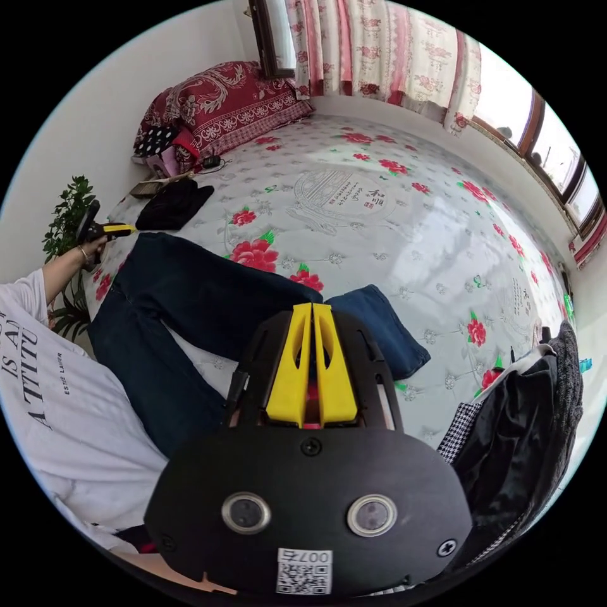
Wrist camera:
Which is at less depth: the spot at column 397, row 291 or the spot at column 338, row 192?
the spot at column 397, row 291
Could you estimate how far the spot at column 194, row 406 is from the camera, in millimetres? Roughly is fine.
379 millimeters
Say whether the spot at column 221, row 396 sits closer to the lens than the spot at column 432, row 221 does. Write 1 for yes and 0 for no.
1
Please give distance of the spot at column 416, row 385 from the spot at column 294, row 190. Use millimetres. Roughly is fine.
830 millimeters
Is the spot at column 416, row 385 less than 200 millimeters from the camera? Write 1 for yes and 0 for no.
0
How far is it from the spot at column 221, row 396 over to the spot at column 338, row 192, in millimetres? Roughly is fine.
836 millimeters
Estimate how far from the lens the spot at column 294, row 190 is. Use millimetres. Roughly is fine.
659 millimeters
